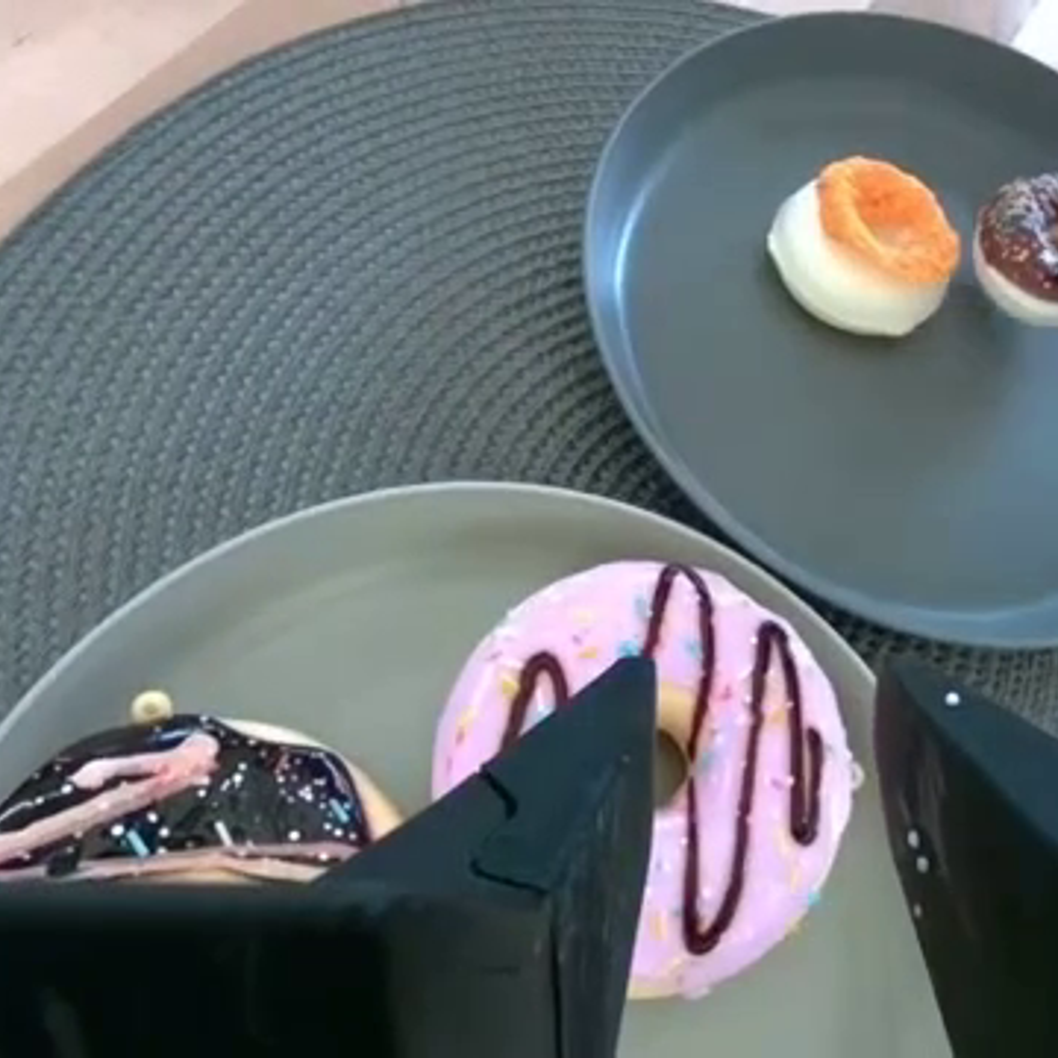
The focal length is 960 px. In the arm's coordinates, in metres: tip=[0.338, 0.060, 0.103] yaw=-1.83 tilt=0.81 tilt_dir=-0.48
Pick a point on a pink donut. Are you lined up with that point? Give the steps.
Pink donut: at (683, 768)
Spot straight below the gripper: (611, 837)
Offset right in the picture ≈ 0.011 m
Offset up in the picture ≈ 0.011 m
Picture right, in the arm's axes = (cos(yaw), sin(yaw)) = (cos(-1.83), sin(-1.83)) = (-0.256, -0.967)
Picture up, in the arm's axes = (-sin(yaw), cos(yaw)) = (0.967, -0.256)
Move = offset right × picture right + offset up × picture up = 0.011 × (-0.256, -0.967) + 0.011 × (0.967, -0.256) = (0.008, -0.013) m
New position = tip + move = (0.338, 0.060) + (0.008, -0.013) = (0.346, 0.047) m
Length of the move = √(0.008² + (-0.013)²) = 0.015 m
Lined up (within 0.02 m)? 0.015 < 0.02, so yes
